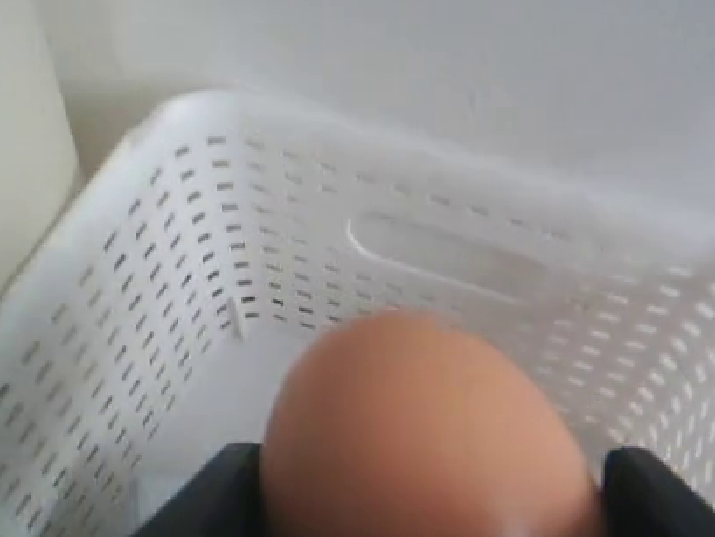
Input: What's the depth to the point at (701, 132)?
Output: 6.5 inches
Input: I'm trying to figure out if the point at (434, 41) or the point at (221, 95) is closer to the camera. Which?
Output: the point at (434, 41)
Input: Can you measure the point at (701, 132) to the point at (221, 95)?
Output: 4.1 inches
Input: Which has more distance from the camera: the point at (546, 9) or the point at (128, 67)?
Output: the point at (128, 67)
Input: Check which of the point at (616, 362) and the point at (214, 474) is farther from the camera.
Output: the point at (616, 362)
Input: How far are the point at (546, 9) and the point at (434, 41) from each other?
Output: 1.0 inches
